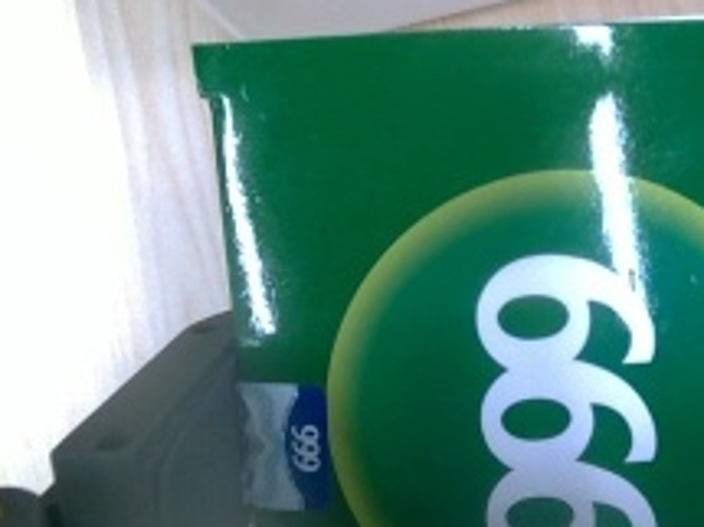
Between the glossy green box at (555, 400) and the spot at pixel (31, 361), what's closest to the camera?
glossy green box at (555, 400)
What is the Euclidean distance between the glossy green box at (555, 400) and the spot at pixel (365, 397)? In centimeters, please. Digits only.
2.1
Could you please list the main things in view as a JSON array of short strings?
["glossy green box with 666 printed on it", "dark grey gripper part", "pale wood-grain surface"]
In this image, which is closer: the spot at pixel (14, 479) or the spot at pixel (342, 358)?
spot at pixel (342, 358)
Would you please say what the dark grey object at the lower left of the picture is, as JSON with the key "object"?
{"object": "part of the gripper"}
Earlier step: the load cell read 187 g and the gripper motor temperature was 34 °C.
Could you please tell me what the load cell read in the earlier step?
187 g
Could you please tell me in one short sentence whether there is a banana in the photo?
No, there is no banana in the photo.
